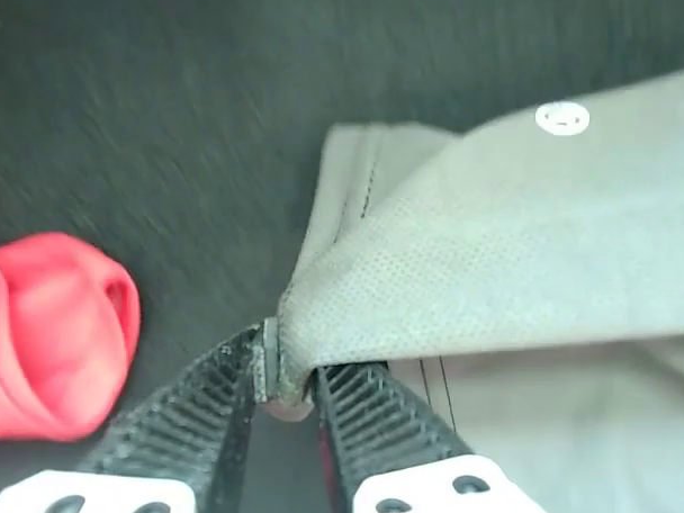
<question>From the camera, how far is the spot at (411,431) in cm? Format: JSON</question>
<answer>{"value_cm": 9.0}</answer>
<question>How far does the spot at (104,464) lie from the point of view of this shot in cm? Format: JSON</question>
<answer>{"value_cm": 7.9}</answer>
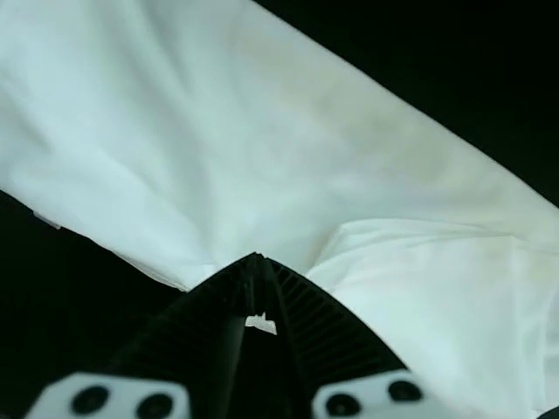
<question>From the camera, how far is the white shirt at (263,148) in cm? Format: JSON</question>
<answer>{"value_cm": 20.0}</answer>
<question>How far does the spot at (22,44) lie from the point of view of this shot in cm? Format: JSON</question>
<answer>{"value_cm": 19.1}</answer>
